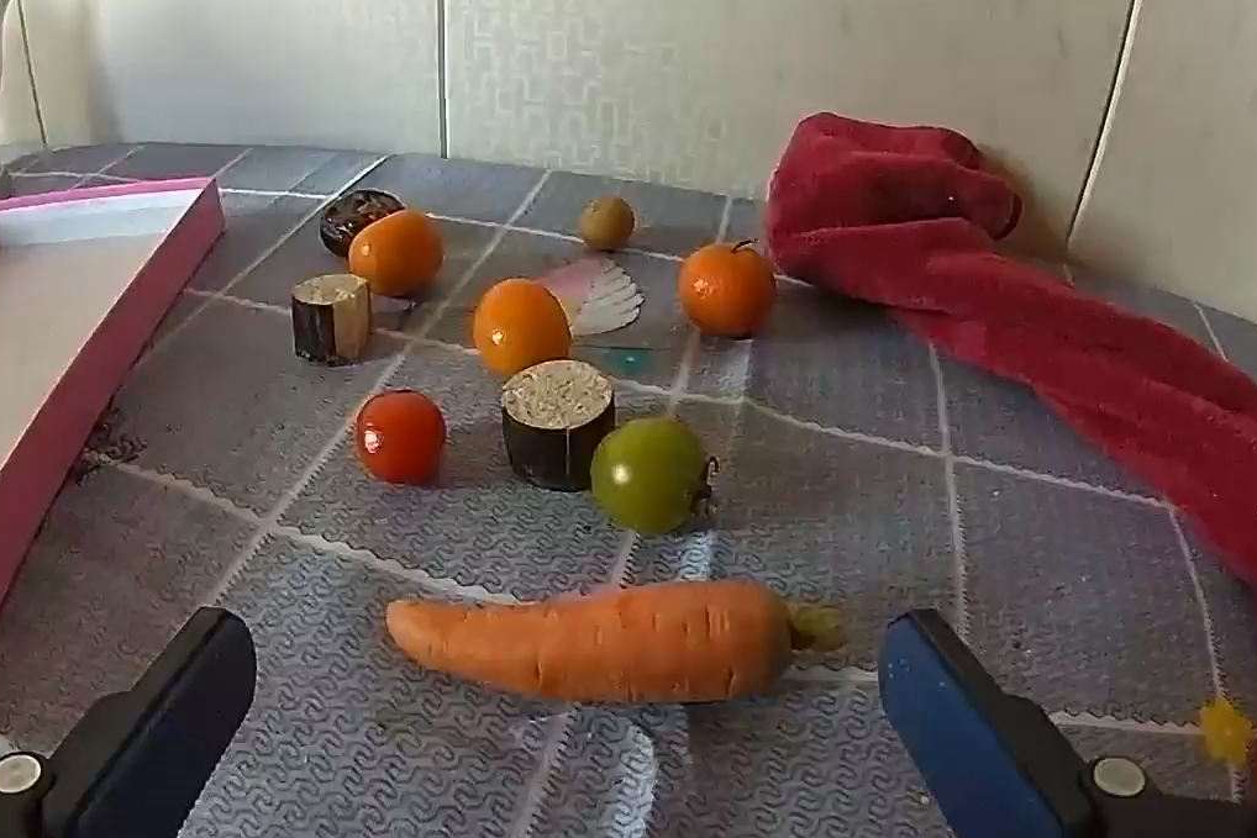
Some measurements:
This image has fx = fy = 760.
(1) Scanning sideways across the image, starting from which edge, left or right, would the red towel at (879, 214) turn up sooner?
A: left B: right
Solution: B
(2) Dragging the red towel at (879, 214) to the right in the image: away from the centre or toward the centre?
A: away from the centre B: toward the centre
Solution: A
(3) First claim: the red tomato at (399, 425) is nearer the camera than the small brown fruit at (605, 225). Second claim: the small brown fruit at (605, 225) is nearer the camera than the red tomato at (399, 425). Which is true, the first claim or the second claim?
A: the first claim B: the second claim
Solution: A
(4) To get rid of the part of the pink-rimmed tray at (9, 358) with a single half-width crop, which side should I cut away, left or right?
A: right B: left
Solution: B
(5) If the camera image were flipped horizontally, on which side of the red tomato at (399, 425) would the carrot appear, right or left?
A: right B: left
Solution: B
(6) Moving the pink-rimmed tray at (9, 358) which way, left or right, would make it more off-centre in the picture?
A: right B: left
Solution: B
